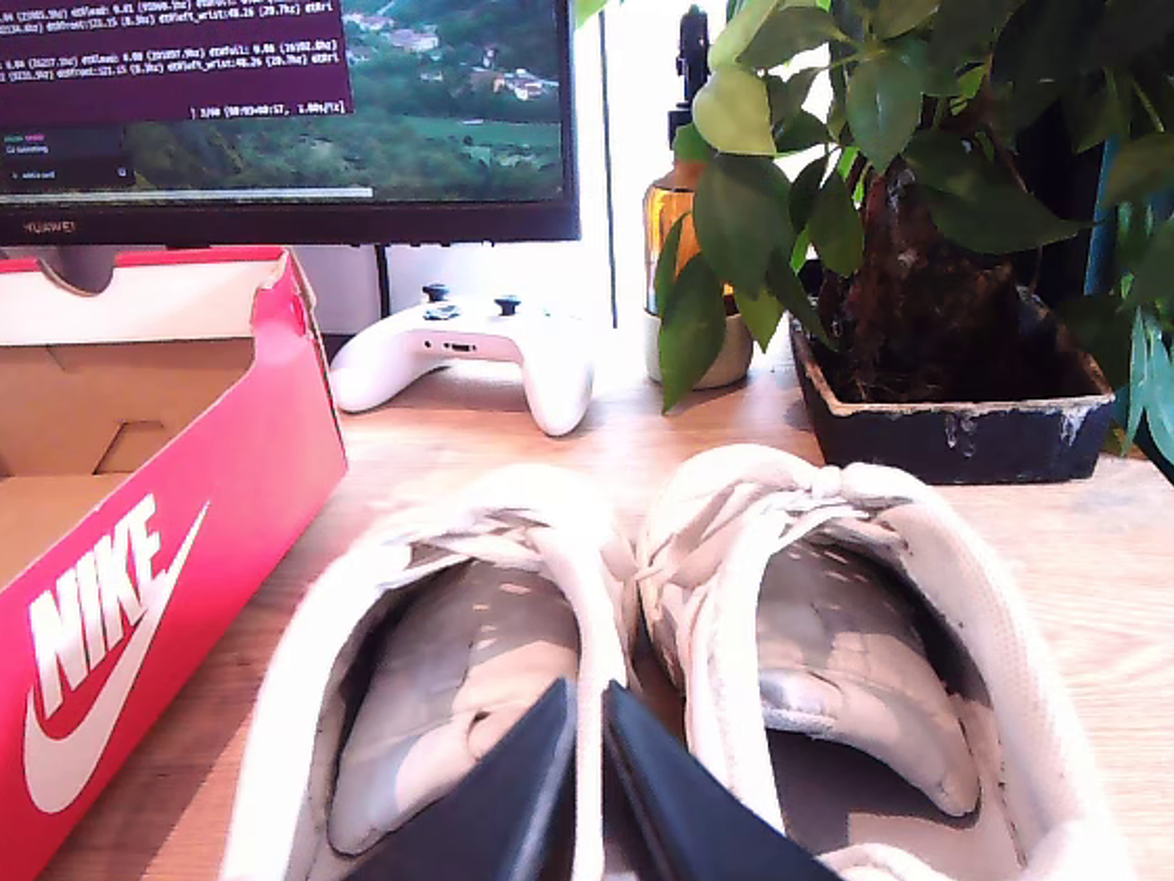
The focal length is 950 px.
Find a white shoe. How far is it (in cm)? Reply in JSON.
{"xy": [825, 605], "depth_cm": 25.2}
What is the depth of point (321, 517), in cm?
45.0
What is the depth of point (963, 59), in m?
0.354
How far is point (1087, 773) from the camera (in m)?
0.195
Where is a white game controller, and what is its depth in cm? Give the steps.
Pixel: (440, 333)
Endpoints: (351, 343), (594, 372)
Apparent size = √((594 - 351)² + (372 - 343)²) = 245 px
Real size ≈ 14.4 cm
Distance from the camera = focal length · real size / apparent size = 950 · 14.4 / 245 = 55.8 cm
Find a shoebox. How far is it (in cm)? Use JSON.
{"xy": [114, 459], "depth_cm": 48.6}
